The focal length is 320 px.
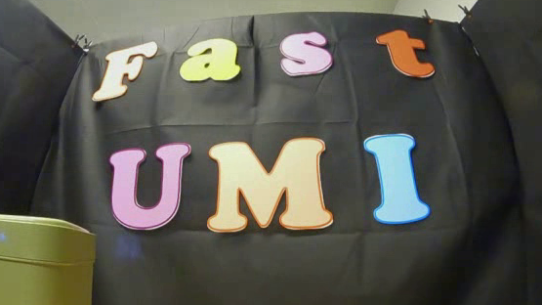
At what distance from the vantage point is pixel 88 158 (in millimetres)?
1057

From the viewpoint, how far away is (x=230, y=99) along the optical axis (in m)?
1.124

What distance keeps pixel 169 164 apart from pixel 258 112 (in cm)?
35.2

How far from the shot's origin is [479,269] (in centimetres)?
75.1

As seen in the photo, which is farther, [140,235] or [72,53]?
[72,53]

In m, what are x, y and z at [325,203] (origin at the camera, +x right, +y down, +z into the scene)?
(0.157, 0.157, 0.890)

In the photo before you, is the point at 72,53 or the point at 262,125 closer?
the point at 262,125

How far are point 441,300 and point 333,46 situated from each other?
1067mm

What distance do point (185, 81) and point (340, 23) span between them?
720 millimetres

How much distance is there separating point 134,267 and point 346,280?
638 millimetres

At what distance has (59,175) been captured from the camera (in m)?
1.037

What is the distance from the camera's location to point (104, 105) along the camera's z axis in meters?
1.206

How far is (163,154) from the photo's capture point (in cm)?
103.6

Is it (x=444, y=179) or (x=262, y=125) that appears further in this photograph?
(x=262, y=125)

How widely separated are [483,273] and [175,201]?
3.252ft

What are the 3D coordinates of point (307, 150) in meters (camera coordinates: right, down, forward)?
(0.111, -0.012, 0.982)

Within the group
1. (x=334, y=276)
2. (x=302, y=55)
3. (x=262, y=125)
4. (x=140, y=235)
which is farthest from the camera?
(x=302, y=55)

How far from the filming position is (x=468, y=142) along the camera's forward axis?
37.20 inches

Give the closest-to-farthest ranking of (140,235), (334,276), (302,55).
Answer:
(334,276) → (140,235) → (302,55)

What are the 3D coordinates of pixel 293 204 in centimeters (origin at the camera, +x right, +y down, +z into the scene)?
(6.6, 16.4, 89.8)

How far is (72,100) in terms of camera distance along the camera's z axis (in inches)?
48.06

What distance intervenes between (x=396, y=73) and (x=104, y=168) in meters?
1.131

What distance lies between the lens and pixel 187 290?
2.658ft
